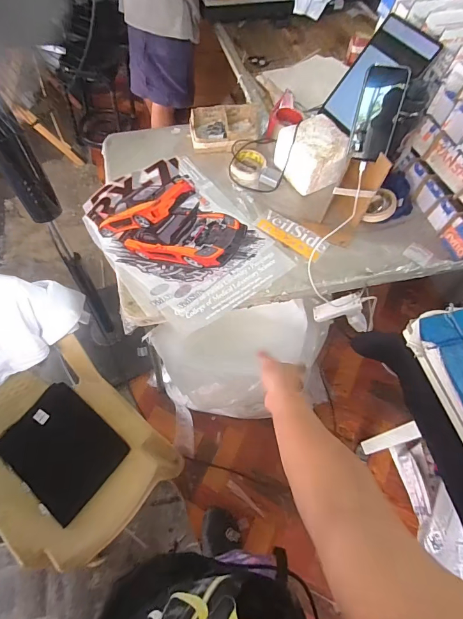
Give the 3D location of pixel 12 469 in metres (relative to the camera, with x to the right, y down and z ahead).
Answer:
(-0.540, 0.391, 0.899)

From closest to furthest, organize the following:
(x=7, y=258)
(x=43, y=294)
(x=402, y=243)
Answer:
(x=43, y=294), (x=402, y=243), (x=7, y=258)

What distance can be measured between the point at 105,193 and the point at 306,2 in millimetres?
1149

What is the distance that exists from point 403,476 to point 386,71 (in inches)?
43.97

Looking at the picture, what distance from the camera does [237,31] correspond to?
1506 mm

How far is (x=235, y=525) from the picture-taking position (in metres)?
1.271

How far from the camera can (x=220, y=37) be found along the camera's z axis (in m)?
1.372

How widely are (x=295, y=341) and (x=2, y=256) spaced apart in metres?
1.598

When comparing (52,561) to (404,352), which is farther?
(52,561)

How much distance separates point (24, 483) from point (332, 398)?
1.071m

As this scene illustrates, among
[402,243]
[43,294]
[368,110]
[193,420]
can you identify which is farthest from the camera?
[193,420]

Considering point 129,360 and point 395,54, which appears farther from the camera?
point 129,360

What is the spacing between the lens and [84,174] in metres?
2.127

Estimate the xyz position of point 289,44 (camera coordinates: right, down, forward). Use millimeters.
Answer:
(222, -1018, 1389)

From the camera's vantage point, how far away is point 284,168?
36.15 inches

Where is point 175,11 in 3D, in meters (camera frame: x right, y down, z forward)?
(-0.202, -1.069, 1.277)

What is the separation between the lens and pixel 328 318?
974mm

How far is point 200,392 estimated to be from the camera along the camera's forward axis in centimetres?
95.5

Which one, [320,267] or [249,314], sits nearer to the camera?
[320,267]

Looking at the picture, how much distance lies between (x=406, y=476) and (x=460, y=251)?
2.328 feet

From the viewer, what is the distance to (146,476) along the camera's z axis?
3.019ft

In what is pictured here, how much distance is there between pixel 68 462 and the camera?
36.66 inches

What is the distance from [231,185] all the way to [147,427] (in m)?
0.678
